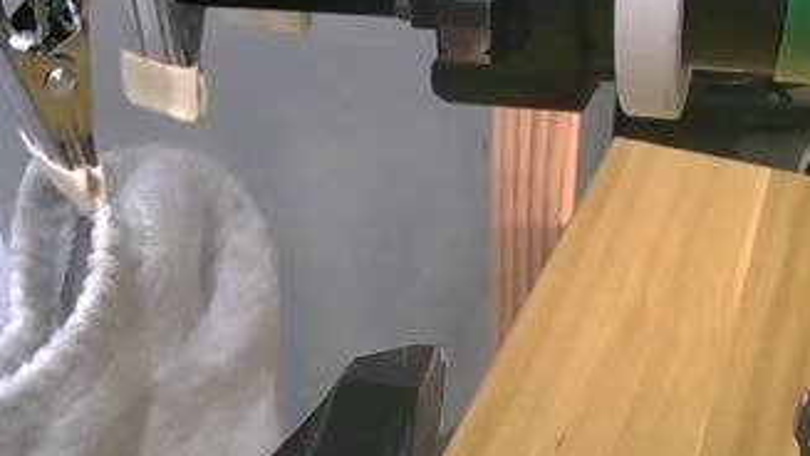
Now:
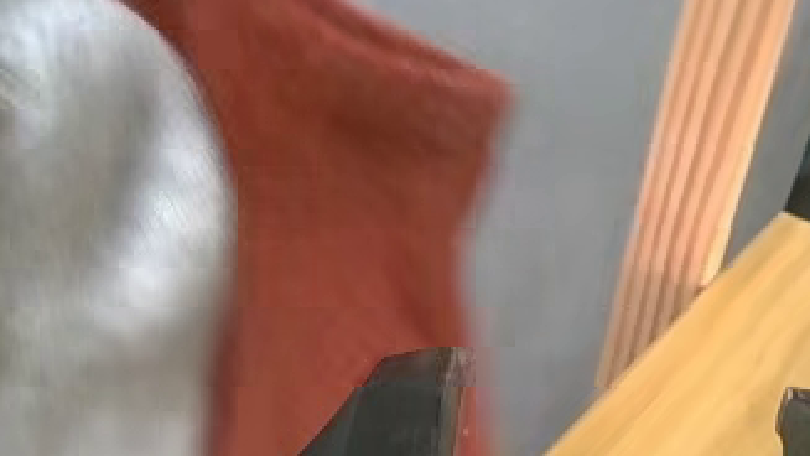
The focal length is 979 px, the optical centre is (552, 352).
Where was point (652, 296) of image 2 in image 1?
[522, 242]
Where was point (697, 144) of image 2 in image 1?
[531, 105]
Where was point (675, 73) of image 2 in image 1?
hidden
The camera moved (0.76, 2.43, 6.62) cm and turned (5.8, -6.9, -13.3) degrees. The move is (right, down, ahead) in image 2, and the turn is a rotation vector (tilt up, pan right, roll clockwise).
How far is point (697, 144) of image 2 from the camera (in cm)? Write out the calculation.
In image 1: (531, 105)
Lens distortion: small
Without the rotation = (531, 105) rotated by (-5.8, 6.9, 13.3) degrees = (693, 221)
Parallax in y = 221 - 144 = 77 px
Pixels from centre = 221 - 352 = -131 px
Depth = (focal length · move down - pixels from centre · move ahead) / parallax = (979 · 2.43 - (-131) · 6.62) / 77 = (2378.97 - (-867.22)) / 77 = 3246.19 / 77 = 42.2 cm
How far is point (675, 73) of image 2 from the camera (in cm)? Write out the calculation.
In image 1: hidden, so can't triangulate
Depth ≈ 41.8 cm
